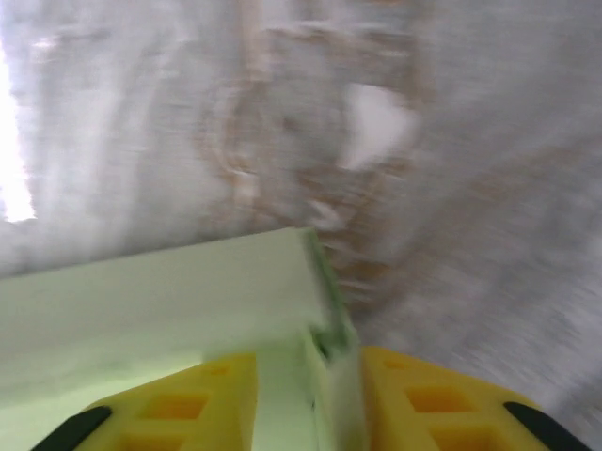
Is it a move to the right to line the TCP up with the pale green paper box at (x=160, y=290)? No.
